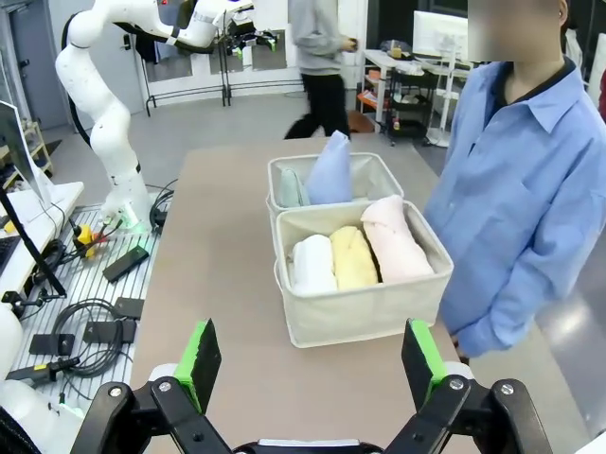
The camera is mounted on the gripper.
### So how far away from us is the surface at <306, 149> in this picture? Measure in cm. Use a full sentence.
The distance between the lens and the surface at <306, 149> is 115.8 cm.

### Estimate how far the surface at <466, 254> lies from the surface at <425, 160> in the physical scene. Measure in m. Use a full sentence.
The estimated distance from the surface at <466, 254> to the surface at <425, 160> is 2.443 m.

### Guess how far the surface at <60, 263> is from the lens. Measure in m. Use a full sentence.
The depth of the surface at <60, 263> is 0.898 m.

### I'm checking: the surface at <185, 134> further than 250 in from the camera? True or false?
False.

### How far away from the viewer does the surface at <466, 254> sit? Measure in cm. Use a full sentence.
The camera sees the surface at <466, 254> at a depth of 68.3 cm.

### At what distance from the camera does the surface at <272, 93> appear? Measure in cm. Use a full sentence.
The surface at <272, 93> has a depth from the camera of 427.7 cm.

